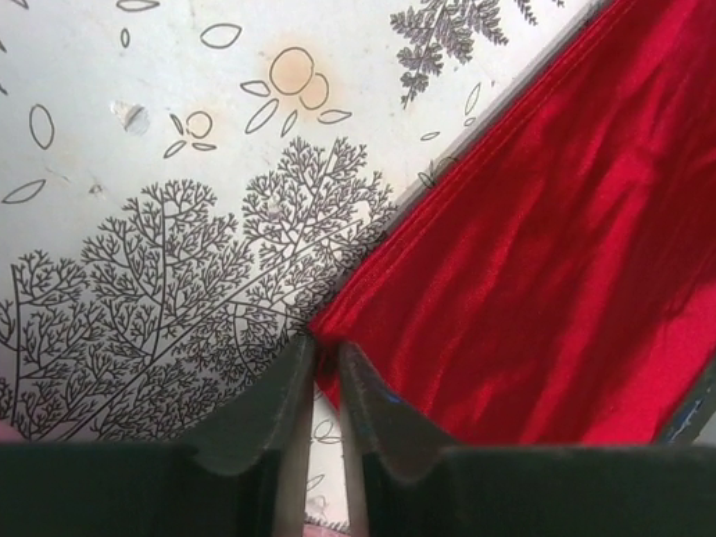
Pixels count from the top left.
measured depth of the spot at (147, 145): 11 cm
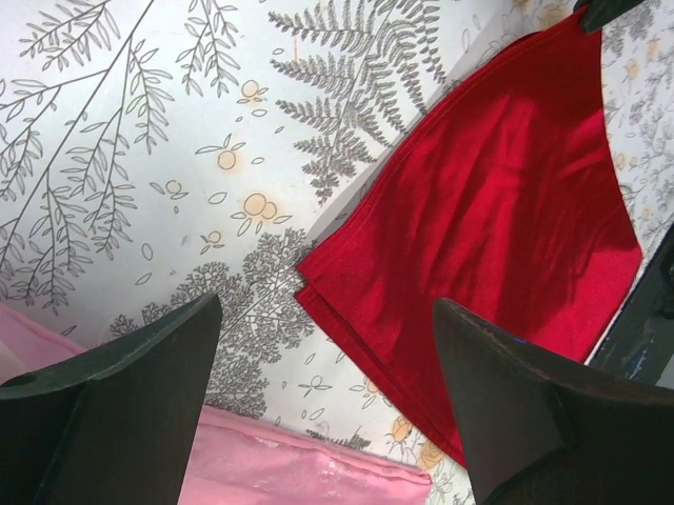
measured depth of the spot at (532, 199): 28 cm
